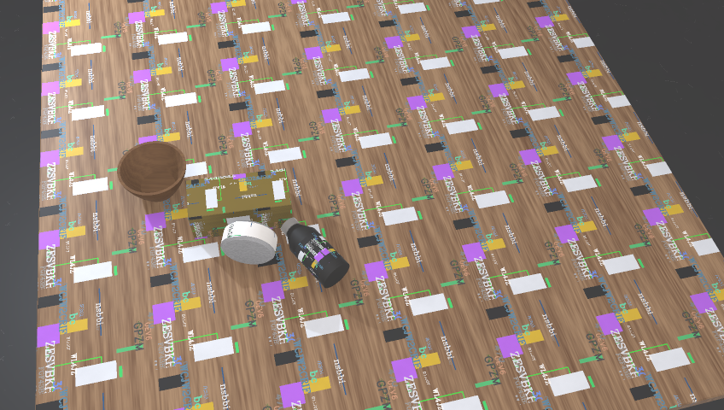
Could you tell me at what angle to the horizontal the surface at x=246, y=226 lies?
roughly 2°
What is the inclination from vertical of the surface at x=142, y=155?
roughly 21°
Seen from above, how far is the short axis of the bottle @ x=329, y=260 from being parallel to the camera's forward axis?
roughly 48°
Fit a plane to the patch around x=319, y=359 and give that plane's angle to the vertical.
roughly 90°
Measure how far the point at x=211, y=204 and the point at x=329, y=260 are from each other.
roughly 208 mm
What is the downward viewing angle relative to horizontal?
roughly 57°
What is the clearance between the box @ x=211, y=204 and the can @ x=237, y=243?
roughly 18 mm
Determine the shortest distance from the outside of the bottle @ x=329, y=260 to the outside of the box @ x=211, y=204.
roughly 5 mm
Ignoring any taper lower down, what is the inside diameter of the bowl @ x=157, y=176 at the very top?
roughly 102 mm
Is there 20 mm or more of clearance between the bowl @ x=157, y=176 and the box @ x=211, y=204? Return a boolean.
false
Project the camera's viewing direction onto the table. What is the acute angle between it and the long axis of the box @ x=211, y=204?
roughly 75°
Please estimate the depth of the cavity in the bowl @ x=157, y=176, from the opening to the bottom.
roughly 52 mm
